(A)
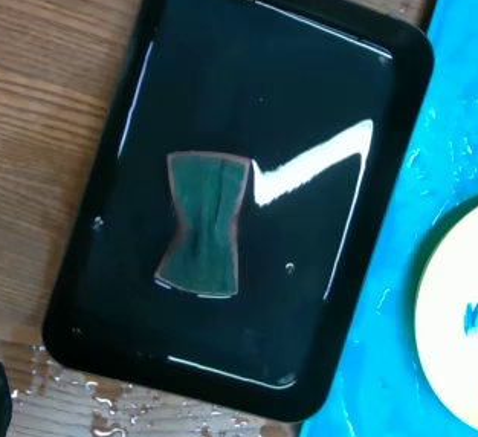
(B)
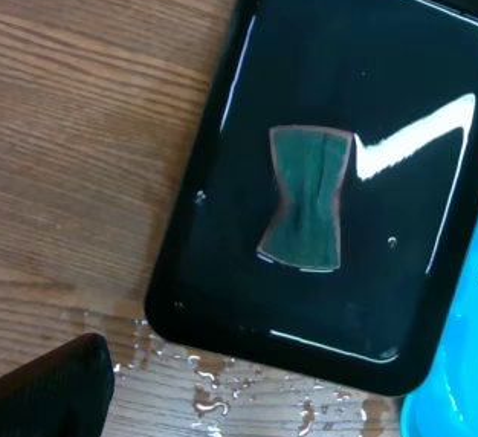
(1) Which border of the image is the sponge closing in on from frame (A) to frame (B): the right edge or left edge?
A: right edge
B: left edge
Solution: A: right edge
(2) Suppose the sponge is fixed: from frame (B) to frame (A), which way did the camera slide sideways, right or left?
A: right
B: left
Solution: A: right
